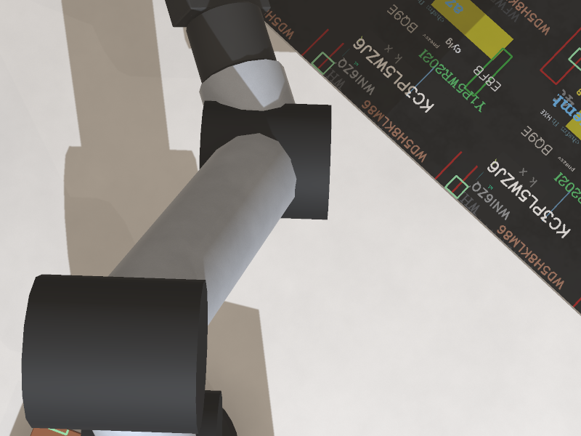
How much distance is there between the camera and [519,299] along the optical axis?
122.2 centimetres

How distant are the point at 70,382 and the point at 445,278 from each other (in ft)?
1.71

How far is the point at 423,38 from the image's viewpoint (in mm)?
2092

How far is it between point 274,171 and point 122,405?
276 millimetres

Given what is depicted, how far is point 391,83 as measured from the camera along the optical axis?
6.820ft

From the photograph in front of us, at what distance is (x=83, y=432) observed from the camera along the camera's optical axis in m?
1.00

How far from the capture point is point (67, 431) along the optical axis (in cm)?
116.2

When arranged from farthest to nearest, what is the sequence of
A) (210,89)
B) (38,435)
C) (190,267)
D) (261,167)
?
(38,435)
(210,89)
(261,167)
(190,267)

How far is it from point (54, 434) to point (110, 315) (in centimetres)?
41.4

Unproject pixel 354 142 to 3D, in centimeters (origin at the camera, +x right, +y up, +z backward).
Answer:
(5.8, 6.9, -124.9)

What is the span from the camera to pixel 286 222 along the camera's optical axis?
1235 millimetres

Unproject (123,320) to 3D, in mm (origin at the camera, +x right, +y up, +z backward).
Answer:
(-94, -58, -779)

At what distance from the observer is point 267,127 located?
40.88 inches

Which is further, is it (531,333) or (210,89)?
(531,333)

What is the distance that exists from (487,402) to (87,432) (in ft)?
1.25

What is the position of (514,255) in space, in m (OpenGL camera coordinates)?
(0.200, -0.033, -1.230)

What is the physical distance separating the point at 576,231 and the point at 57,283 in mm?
1356

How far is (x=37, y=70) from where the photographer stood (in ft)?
4.14

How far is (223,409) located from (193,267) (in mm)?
339

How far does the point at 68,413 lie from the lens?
78.6 centimetres

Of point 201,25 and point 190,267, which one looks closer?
point 190,267

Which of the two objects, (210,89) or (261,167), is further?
(210,89)

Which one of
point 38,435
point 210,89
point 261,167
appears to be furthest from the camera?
point 38,435
